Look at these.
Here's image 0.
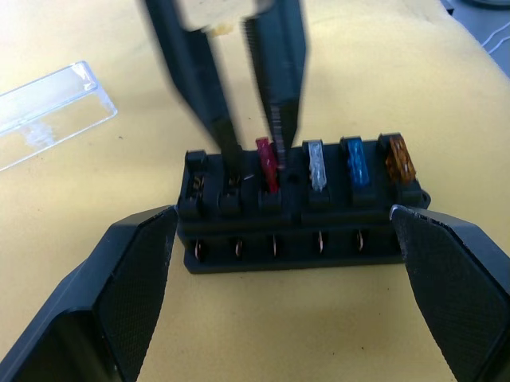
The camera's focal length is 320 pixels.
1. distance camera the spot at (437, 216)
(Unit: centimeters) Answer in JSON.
{"result_cm": 8.0}
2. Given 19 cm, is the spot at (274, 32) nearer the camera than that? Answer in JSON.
{"result": true}
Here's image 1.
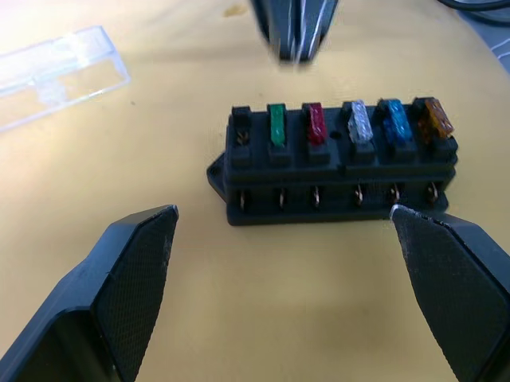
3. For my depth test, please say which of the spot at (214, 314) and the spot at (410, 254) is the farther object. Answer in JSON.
{"result": "spot at (214, 314)"}
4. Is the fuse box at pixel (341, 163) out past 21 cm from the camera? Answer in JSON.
{"result": false}
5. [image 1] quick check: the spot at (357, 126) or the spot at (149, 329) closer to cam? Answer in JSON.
{"result": "spot at (149, 329)"}
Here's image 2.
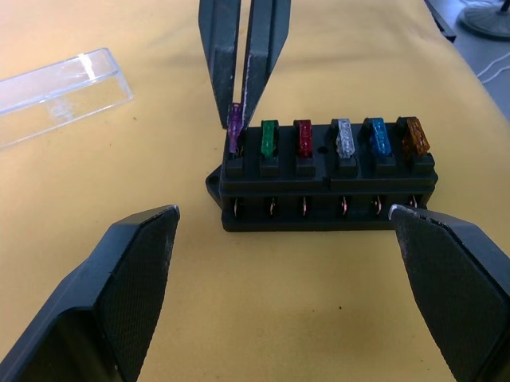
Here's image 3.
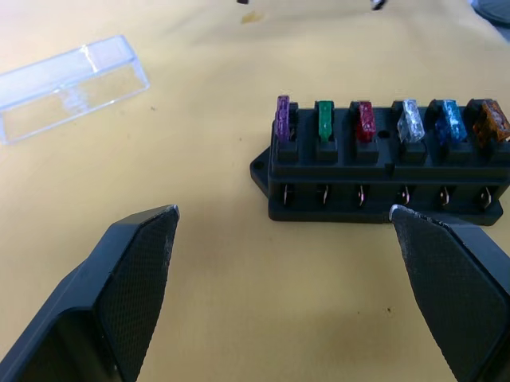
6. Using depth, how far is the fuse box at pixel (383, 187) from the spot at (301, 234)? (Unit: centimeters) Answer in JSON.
{"result_cm": 4.0}
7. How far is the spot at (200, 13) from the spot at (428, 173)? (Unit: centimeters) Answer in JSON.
{"result_cm": 24.8}
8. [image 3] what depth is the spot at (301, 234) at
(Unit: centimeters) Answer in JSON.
{"result_cm": 13.8}
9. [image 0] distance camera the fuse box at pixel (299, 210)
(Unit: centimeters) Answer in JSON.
{"result_cm": 11.3}
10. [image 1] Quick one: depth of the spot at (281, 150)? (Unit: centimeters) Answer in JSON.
{"result_cm": 12.6}
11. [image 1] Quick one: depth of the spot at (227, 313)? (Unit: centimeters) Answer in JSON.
{"result_cm": 12.0}
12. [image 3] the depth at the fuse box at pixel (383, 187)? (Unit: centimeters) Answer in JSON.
{"result_cm": 12.7}
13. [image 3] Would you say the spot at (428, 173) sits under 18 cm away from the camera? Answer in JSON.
{"result": true}
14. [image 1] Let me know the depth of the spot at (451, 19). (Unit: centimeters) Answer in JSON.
{"result_cm": 23.5}
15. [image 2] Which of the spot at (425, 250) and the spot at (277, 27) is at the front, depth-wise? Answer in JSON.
{"result": "spot at (425, 250)"}
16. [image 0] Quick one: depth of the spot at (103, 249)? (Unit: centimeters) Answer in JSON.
{"result_cm": 6.6}
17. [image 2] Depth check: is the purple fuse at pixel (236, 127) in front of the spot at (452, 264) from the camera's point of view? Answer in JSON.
{"result": false}
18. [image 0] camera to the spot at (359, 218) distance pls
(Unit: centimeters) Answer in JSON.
{"result_cm": 11.2}
